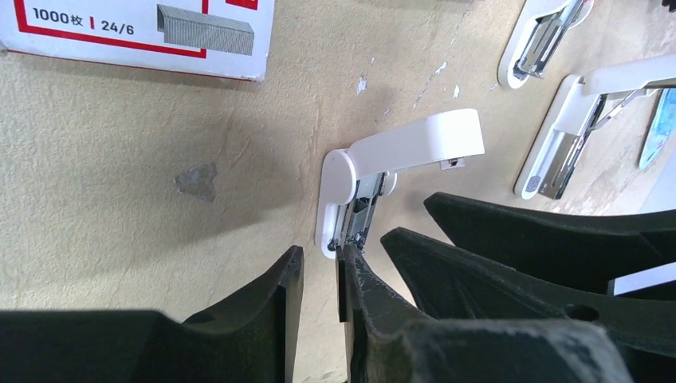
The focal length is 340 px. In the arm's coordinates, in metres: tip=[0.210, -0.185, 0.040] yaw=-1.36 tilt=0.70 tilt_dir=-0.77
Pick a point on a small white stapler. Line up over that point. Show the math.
Small white stapler: pixel (438, 139)
Spot straight below the gripper: (290, 220)
Gap right in the picture ~ 0.023 m
Gap up in the picture ~ 0.055 m
Picture right, in the arm's axes = (cos(yaw), sin(yaw)) = (cos(-1.36), sin(-1.36)) = (0.209, -0.978)
Picture up, in the arm's axes = (-sin(yaw), cos(yaw)) = (0.978, 0.209)
Move = gap right * picture right + gap up * picture up = 0.023 * (0.209, -0.978) + 0.055 * (0.978, 0.209) = (0.059, -0.011) m
New position = tip + move = (0.210, -0.185) + (0.059, -0.011) = (0.269, -0.196) m
Length of the move = sqrt(0.059**2 + (-0.011)**2) = 0.060 m
Already lined up (within 0.02 m)? 0.060 >= 0.02, so no
